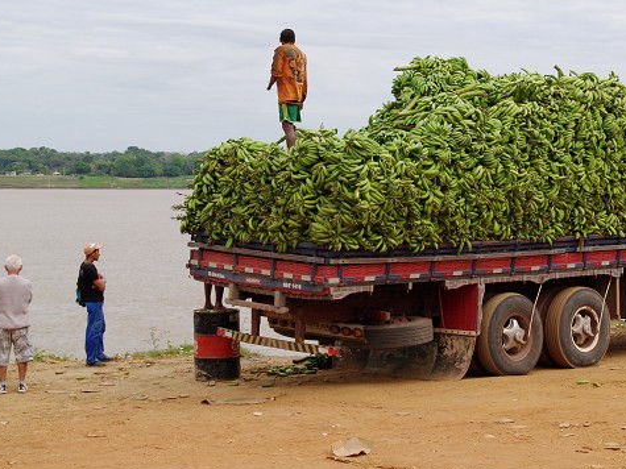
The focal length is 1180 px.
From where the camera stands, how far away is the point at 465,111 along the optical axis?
13.9 meters

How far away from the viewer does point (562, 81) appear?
586 inches

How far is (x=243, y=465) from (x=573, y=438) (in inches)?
123

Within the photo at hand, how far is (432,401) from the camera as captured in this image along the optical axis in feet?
41.9

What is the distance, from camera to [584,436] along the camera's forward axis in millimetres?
10877

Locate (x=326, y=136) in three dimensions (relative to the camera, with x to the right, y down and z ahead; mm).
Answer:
(145, -1075, 12941)

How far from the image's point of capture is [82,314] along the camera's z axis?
30.6 m

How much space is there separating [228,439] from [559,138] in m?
6.04

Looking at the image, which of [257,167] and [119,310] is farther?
[119,310]

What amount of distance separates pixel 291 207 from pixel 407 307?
2.15 meters

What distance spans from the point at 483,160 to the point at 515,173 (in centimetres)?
44

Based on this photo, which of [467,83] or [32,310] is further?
[32,310]

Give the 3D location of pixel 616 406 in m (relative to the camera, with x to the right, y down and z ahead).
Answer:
(3.17, 1.80, 12.23)

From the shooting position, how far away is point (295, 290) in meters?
12.8

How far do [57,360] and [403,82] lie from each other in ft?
21.5

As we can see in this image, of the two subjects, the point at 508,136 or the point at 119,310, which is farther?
the point at 119,310

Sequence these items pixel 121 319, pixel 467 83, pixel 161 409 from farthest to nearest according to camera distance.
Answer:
1. pixel 121 319
2. pixel 467 83
3. pixel 161 409

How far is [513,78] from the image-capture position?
14.8m

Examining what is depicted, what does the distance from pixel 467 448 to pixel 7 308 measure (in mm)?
5891

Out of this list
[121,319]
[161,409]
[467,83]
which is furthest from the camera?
[121,319]

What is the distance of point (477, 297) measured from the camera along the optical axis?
13.8 metres

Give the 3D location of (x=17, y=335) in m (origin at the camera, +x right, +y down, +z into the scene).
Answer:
(-3.36, 1.15, 13.71)

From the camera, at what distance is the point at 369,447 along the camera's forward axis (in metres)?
10.5
